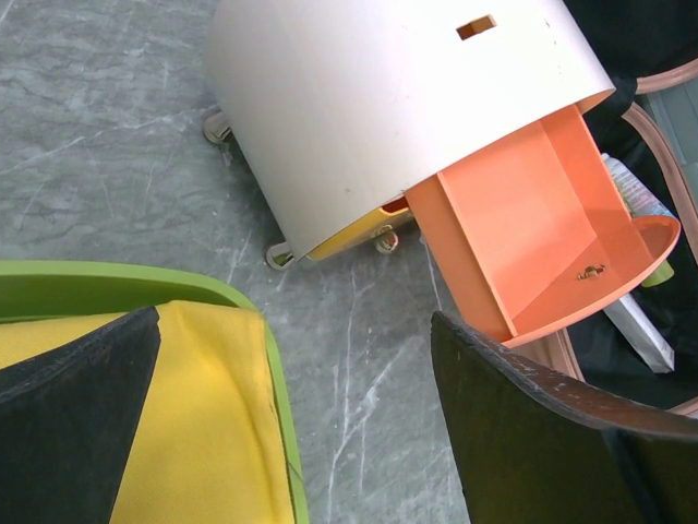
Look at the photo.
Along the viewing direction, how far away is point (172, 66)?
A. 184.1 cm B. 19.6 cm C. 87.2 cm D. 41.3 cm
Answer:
D
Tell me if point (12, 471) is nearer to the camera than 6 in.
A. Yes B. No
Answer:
A
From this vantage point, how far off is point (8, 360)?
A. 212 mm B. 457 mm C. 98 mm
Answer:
A
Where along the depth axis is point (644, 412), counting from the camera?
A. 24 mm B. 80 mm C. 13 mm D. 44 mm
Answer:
B
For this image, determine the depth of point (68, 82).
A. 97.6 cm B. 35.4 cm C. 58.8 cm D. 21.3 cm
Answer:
B
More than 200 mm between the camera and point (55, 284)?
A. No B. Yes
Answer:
B
